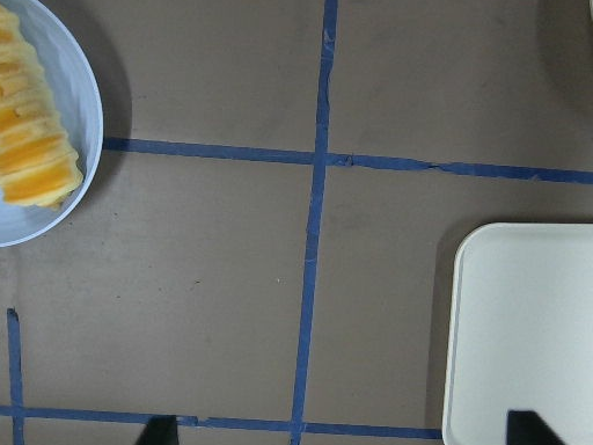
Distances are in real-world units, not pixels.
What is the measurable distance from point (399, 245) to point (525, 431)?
12.43 inches

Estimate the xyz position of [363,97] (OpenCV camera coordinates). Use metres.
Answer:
(0.052, -0.097, 0.421)

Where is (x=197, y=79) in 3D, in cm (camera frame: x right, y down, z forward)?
(-7.6, -11.0, 41.6)

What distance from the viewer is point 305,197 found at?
436 millimetres

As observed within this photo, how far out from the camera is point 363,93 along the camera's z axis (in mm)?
420

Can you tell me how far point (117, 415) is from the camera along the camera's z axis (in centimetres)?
47.2

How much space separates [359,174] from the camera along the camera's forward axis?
1.422ft

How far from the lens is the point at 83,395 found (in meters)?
0.47

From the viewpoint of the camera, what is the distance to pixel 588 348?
0.47 m

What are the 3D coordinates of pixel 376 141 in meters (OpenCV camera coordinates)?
(0.064, -0.064, 0.428)

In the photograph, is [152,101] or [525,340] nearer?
[152,101]

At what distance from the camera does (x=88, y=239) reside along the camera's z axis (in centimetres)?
44.1

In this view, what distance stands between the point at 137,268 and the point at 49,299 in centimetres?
8.0

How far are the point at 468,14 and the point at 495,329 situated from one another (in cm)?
25.8

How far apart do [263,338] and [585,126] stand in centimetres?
31.5

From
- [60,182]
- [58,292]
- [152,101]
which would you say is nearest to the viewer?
[60,182]

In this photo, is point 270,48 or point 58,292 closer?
point 270,48

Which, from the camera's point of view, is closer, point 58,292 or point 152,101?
point 152,101

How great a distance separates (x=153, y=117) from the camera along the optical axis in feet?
1.38

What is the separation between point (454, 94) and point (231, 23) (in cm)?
18.0

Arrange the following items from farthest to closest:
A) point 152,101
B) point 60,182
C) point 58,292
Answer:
1. point 58,292
2. point 152,101
3. point 60,182

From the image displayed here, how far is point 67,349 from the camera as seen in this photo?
0.46 meters

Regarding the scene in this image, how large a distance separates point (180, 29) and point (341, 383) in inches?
12.58
